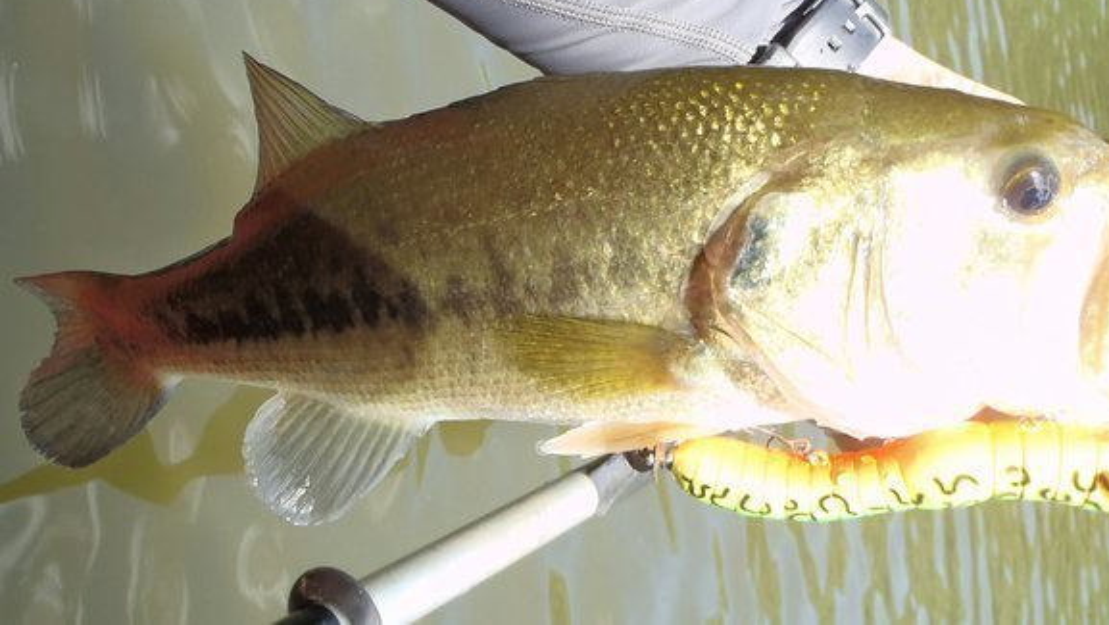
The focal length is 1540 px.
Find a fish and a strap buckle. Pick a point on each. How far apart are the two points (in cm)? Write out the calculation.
Fish: pixel (633, 277), depth ≈ 40.8 cm
Strap buckle: pixel (829, 27), depth ≈ 56.2 cm
Gap across the image ≈ 11.8 cm
Depth gap = 56.2 − 40.8 = 15.4 cm
Straight-line distance = √(gap across the image² + depth gap²) = √(11.8² + 15.4²) = 19.4 cm
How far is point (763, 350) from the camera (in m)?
0.406
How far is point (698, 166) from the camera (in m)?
0.407
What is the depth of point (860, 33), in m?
0.570
